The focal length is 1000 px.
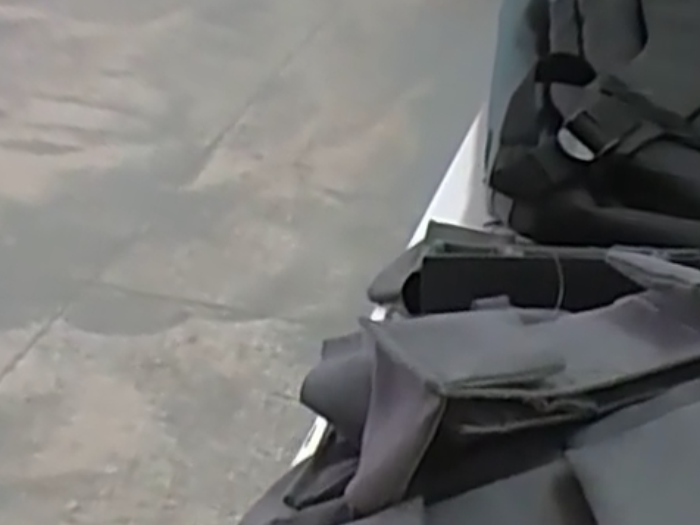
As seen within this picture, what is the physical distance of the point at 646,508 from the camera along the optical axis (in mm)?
264

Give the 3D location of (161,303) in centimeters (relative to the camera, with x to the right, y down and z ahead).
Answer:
(-36.3, 7.9, 204.9)

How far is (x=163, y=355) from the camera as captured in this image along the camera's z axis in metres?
1.859

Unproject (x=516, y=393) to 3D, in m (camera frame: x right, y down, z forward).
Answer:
(0.049, 0.039, 0.292)

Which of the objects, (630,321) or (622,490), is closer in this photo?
(622,490)

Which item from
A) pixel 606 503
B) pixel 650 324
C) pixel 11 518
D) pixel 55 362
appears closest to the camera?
pixel 606 503

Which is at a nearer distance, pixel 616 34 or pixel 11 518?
pixel 616 34

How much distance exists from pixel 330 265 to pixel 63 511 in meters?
0.731

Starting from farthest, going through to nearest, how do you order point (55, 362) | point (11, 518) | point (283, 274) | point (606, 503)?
point (283, 274) → point (55, 362) → point (11, 518) → point (606, 503)

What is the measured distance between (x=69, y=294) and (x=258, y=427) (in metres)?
0.660

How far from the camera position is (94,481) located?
161.2 cm

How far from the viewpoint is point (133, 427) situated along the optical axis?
170.8cm

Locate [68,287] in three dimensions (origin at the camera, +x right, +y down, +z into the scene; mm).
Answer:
(-564, 49, 2156)

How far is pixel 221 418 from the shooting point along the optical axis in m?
1.706

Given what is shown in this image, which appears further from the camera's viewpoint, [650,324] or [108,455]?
[108,455]

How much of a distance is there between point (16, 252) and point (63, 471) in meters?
0.765

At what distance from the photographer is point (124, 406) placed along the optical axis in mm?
1774

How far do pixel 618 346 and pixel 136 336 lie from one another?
5.483 ft

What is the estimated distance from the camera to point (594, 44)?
29.87 inches

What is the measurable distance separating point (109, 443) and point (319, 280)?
53.4 cm

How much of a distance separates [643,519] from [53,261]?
6.950ft

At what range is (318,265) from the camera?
2088mm

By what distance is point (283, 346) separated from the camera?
184.7 centimetres
